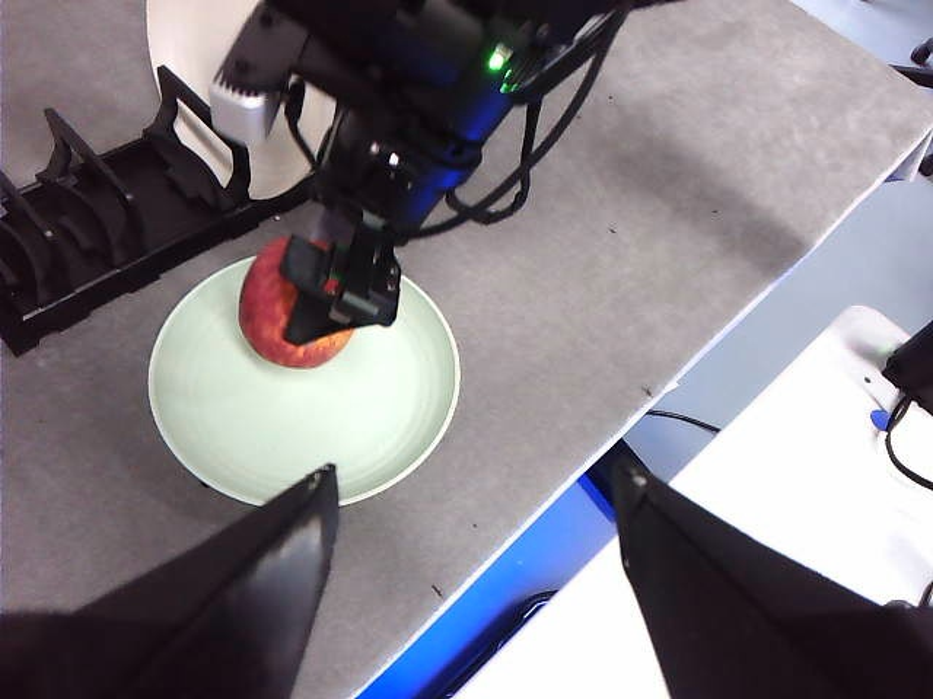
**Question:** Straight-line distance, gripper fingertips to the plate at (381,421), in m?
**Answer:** 0.32 meters

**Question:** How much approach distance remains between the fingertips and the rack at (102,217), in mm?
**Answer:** 361 millimeters

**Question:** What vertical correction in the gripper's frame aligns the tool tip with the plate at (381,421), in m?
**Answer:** 0.13 meters down

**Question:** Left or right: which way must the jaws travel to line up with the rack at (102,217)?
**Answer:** Left

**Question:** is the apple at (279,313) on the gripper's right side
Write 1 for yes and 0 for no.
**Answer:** 0

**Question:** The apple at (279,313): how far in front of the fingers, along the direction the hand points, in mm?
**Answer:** 276 millimeters

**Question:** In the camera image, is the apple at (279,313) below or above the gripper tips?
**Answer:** Above

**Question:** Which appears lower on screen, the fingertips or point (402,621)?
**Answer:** Point (402,621)

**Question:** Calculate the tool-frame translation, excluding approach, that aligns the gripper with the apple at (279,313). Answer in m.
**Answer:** 0.12 meters left / 0.05 meters down

